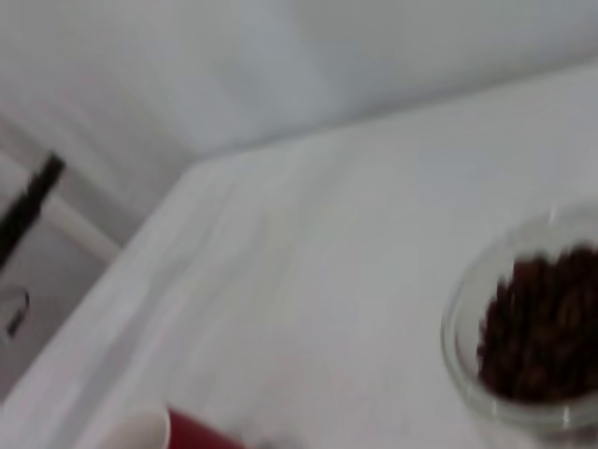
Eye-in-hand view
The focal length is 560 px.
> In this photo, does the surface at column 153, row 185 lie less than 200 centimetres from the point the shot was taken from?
Yes
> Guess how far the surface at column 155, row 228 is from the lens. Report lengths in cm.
79.1 centimetres
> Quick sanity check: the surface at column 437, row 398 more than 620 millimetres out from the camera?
No
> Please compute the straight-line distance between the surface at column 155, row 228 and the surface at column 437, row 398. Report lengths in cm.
57.8 centimetres
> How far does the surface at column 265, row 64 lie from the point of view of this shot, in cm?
59.2 centimetres
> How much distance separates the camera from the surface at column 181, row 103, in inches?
29.1 inches
